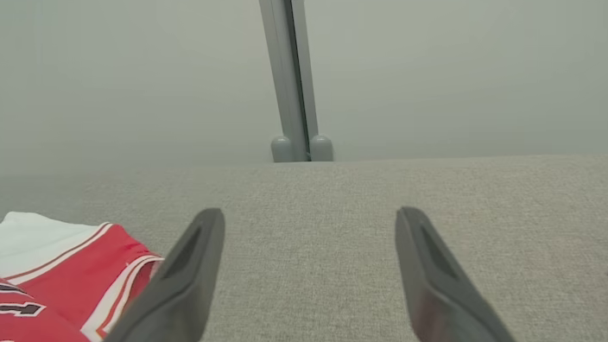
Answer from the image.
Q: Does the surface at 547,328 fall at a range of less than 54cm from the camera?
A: yep
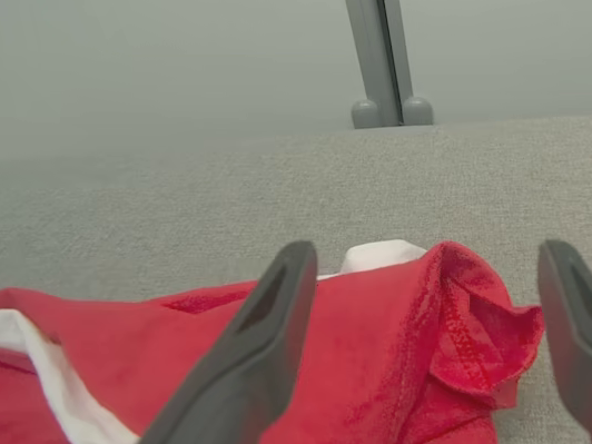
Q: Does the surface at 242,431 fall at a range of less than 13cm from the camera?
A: yep
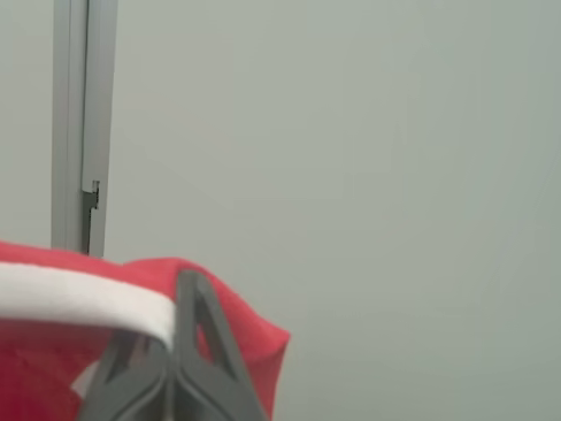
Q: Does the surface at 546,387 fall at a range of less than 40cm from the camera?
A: nope
